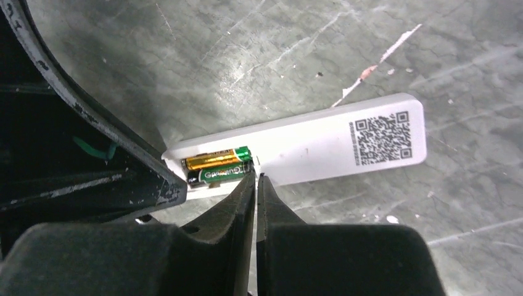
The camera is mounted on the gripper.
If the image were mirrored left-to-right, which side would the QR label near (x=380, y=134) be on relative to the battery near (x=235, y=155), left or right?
left
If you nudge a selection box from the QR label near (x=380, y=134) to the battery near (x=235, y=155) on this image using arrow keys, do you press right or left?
left
